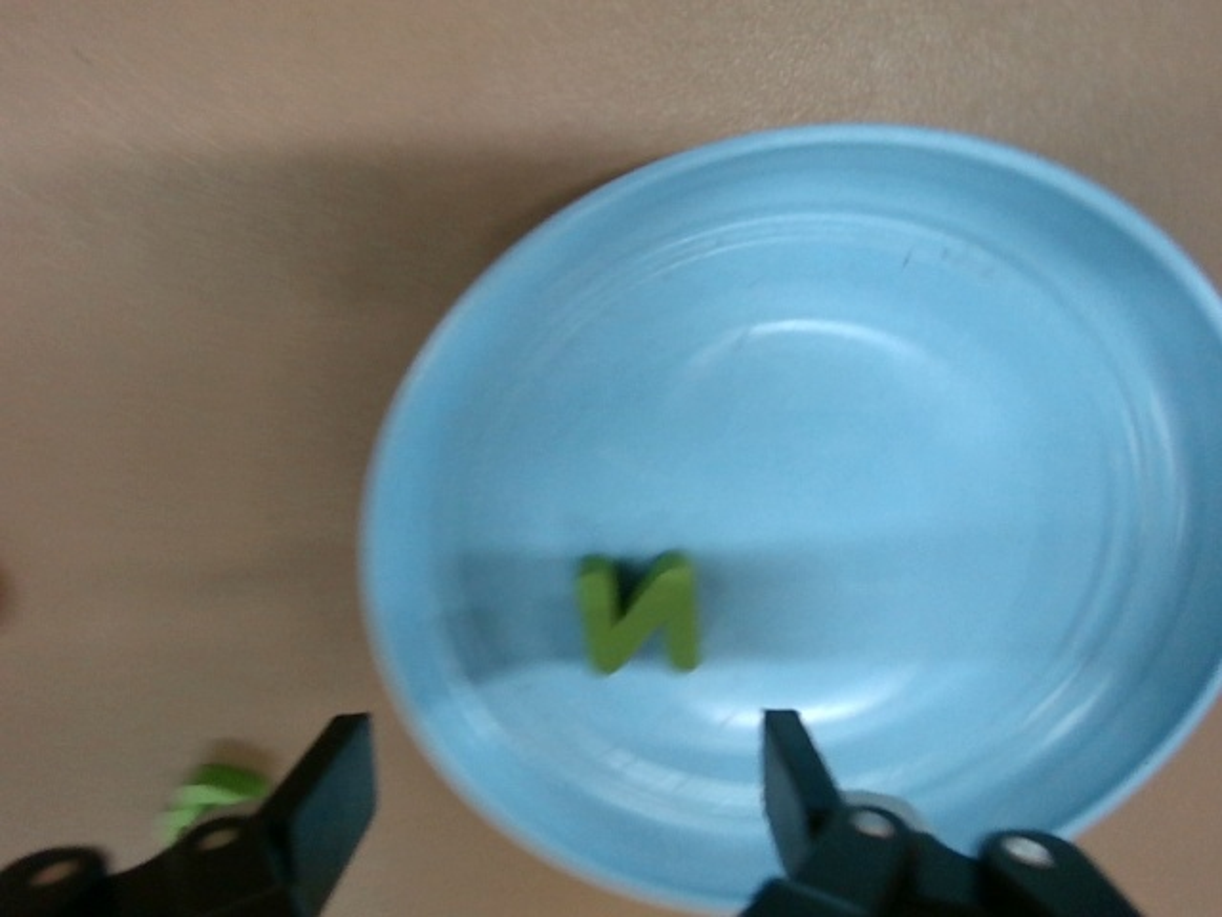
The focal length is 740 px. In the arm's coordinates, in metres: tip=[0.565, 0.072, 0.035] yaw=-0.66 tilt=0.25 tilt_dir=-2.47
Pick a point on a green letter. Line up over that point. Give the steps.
Green letter: pixel (663, 602)
Where the gripper would land: (580, 642)
Error right in the image ≈ 0.022 m
Error up in the image ≈ 0.016 m
Image right, in the arm's axes = (cos(yaw), sin(yaw)) = (cos(-0.66), sin(-0.66)) = (0.790, -0.613)
Image up, in the arm's axes = (-sin(yaw), cos(yaw)) = (0.613, 0.790)
Move = error right × image right + error up × image up = 0.022 × (0.790, -0.613) + 0.016 × (0.613, 0.790) = (0.027, -0.001) m
New position = tip + move = (0.565, 0.072) + (0.027, -0.001) = (0.592, 0.071) m
Distance to move = √(0.027² + (-0.001)²) = 0.027 m
Lined up to begin with (within 0.02 m)? 0.027 ≥ 0.02, so no
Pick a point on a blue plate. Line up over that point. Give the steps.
Blue plate: pixel (888, 371)
Where the gripper would land: (580, 642)
Error right in the image ≈ 0.072 m
Error up in the image ≈ 0.072 m
Image right, in the arm's axes = (cos(yaw), sin(yaw)) = (cos(-0.66), sin(-0.66)) = (0.790, -0.613)
Image up, in the arm's axes = (-sin(yaw), cos(yaw)) = (0.613, 0.790)
Move = error right × image right + error up × image up = 0.072 × (0.790, -0.613) + 0.072 × (0.613, 0.790) = (0.101, 0.013) m
New position = tip + move = (0.565, 0.072) + (0.101, 0.013) = (0.666, 0.085) m
Distance to move = √(0.101² + 0.013²) = 0.102 m
Lined up to begin with (within 0.02 m)? 0.102 ≥ 0.02, so no
